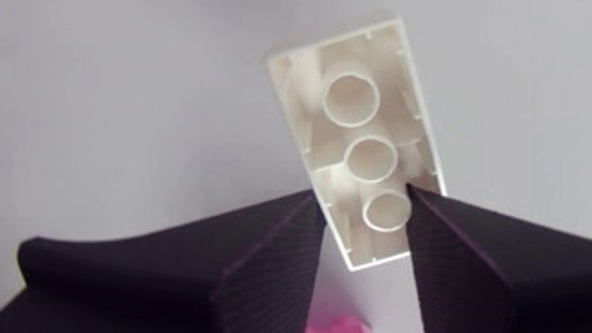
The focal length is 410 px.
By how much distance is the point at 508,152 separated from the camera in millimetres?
152

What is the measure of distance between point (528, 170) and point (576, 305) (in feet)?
0.418

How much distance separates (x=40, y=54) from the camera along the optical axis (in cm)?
18.3

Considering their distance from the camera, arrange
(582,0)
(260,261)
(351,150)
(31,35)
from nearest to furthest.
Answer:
(260,261) → (351,150) → (582,0) → (31,35)

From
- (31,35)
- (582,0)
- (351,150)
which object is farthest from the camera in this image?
(31,35)

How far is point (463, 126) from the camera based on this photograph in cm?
15.4

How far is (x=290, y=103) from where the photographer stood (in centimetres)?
10.1

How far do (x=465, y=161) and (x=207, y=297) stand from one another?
0.438 ft

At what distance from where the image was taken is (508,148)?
0.497 feet

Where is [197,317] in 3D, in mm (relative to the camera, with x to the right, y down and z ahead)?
(-13, 19, 48)

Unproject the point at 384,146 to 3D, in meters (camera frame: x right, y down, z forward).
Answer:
(0.023, -0.005, 0.105)

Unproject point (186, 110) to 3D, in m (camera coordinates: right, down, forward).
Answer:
(-0.047, -0.022, 0.171)

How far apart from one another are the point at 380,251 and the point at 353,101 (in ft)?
0.146

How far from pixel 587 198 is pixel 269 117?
143 mm

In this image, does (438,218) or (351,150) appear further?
(351,150)

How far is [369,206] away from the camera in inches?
4.34

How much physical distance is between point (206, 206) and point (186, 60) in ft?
0.204

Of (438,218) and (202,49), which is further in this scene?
(202,49)

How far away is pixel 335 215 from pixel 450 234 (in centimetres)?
4.2

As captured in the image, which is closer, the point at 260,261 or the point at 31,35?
the point at 260,261

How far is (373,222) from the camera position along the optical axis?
0.110m

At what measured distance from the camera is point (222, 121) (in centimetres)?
16.9

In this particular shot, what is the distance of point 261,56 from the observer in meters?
0.164
